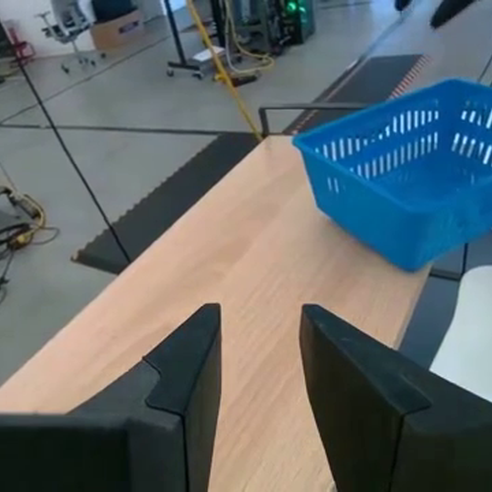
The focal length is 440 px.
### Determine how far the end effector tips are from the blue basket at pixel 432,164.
30.5 cm.

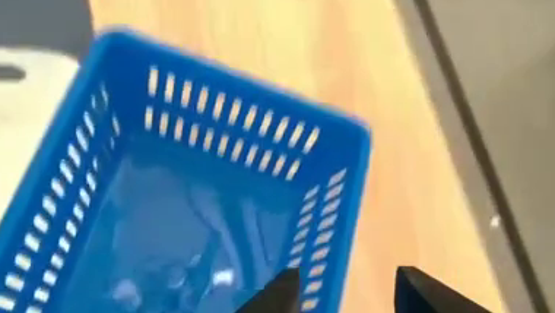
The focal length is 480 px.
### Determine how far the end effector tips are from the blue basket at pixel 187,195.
13.3 cm.

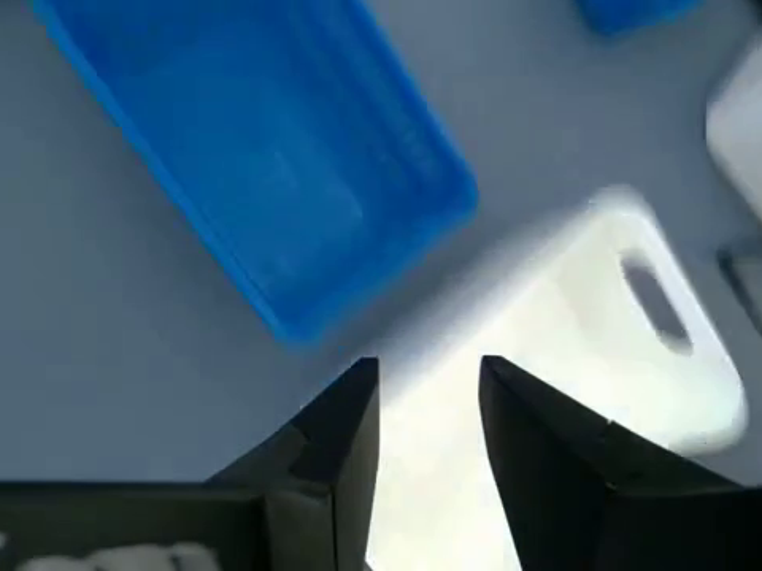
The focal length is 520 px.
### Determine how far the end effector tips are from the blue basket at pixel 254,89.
20.0 cm.

